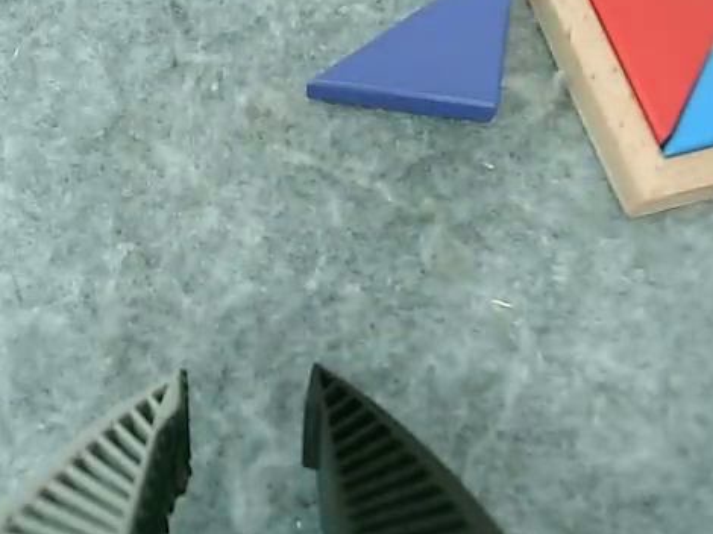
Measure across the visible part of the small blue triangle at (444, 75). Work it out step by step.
Real size ≈ 3.1 cm
Edges: (407, 18), (473, 119)
Size in the image = √((473 − 407)² + (119 − 18)²) = 121 px
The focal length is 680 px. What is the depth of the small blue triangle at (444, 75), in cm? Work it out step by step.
Depth = focal length × real size ÷ size in the image = 680 × 3.1 ÷ 121 = 17.4 cm
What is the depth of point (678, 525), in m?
0.145
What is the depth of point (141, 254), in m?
0.167
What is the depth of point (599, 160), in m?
0.171
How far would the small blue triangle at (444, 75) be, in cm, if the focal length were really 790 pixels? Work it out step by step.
Depth = focal length × real size ÷ size in the image = 790 × 3.1 ÷ 121 = 20.2 cm
